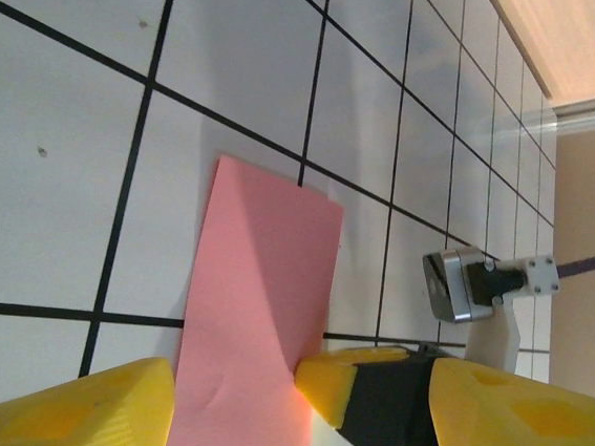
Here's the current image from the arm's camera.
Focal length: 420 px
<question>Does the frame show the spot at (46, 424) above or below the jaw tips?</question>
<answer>below</answer>
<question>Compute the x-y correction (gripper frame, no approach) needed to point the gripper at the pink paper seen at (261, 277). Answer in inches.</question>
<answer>left by 0.8 inches, down by 2.0 inches</answer>
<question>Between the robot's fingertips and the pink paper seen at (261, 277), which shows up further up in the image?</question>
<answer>the pink paper seen at (261, 277)</answer>
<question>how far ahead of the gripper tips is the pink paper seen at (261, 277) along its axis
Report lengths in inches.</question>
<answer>4.6 inches</answer>
